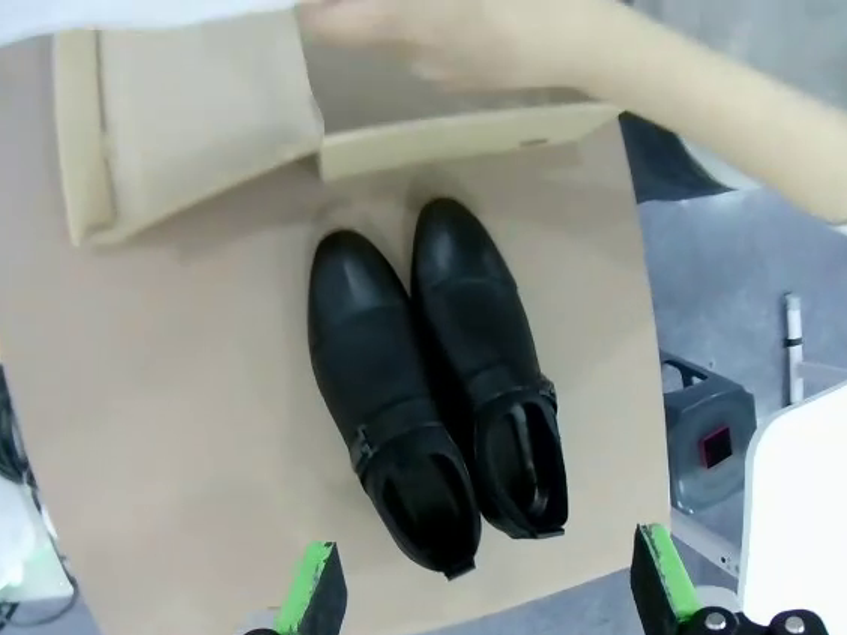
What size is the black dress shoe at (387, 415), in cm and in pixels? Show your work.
Real size ~ 25.9 cm
Opposite edges: (327, 237), (441, 572)
Size in pixels = sqrt((441 - 327)**2 + (572 - 237)**2) = 354 px
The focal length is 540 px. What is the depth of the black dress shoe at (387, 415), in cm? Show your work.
Distance = focal length * real size / size in pixels = 540 * 25.9 / 354 = 39.5 cm
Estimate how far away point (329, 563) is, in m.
0.127
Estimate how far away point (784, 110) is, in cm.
24.1
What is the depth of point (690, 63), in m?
0.233
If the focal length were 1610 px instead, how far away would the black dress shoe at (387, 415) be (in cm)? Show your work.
Distance = focal length * real size / size in pixels = 1610 * 25.9 / 354 = 117.8 cm
